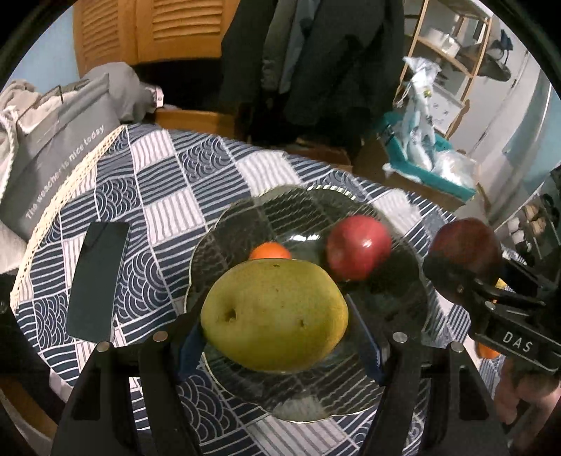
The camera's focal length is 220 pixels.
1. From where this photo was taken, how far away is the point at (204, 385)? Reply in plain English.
Around 157 millimeters.
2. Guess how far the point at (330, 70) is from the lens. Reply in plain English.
Depth: 365 millimeters.
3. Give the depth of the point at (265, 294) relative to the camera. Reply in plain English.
I'd estimate 76 millimeters.
